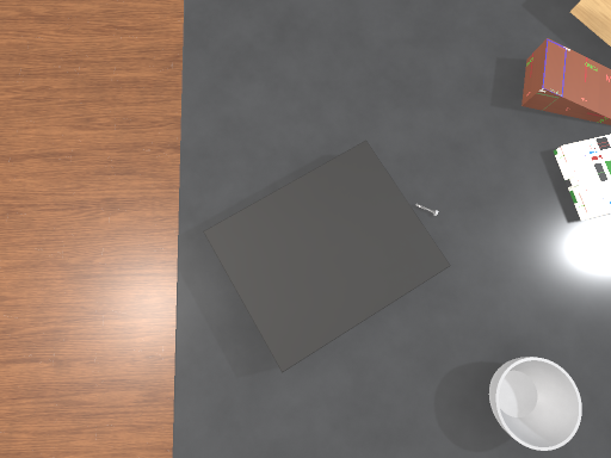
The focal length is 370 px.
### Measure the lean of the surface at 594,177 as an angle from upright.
90 deg

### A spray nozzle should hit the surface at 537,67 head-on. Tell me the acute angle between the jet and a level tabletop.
0 deg

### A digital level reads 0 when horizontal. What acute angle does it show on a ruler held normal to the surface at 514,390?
90 deg

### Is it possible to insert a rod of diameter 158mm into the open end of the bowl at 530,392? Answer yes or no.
no

